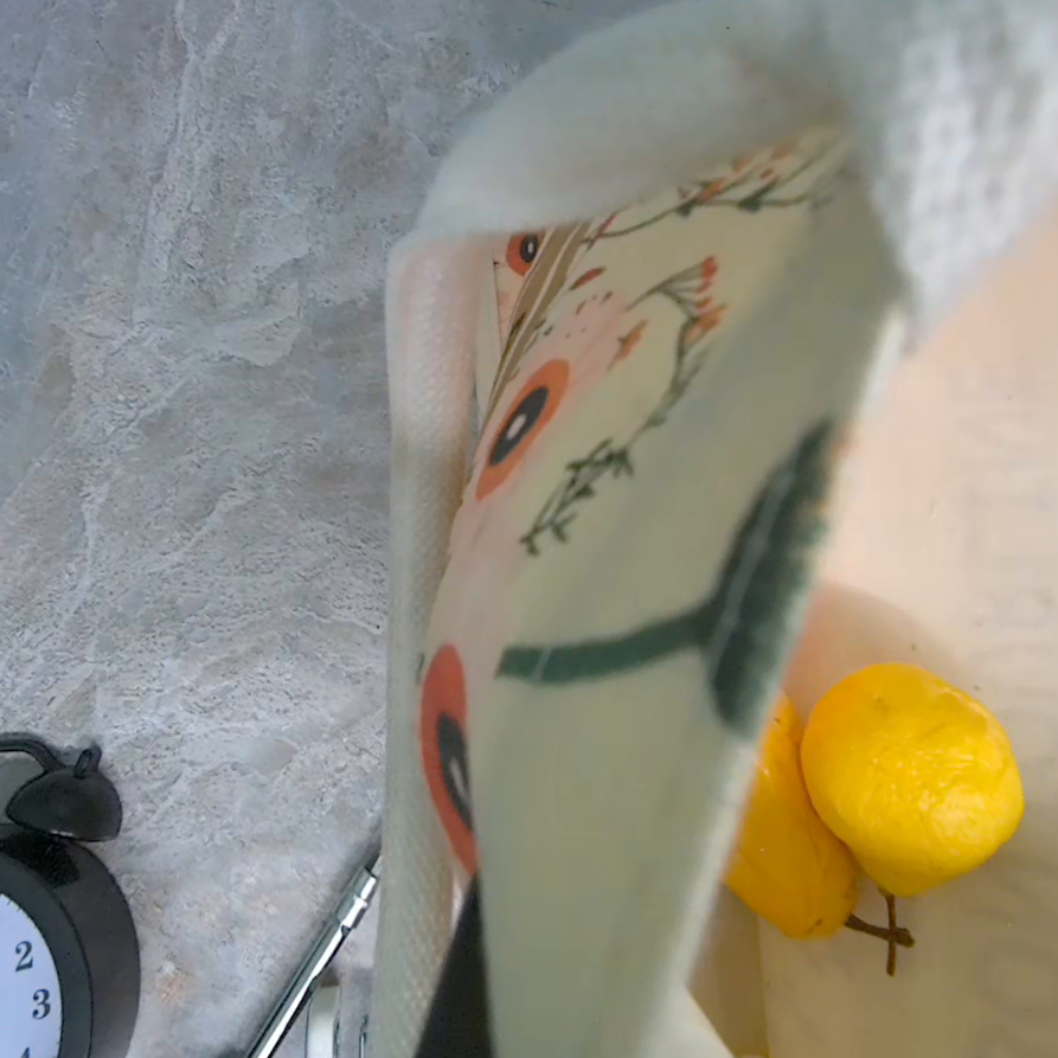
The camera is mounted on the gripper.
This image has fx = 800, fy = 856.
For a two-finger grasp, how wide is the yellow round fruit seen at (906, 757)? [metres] About 0.05 metres.
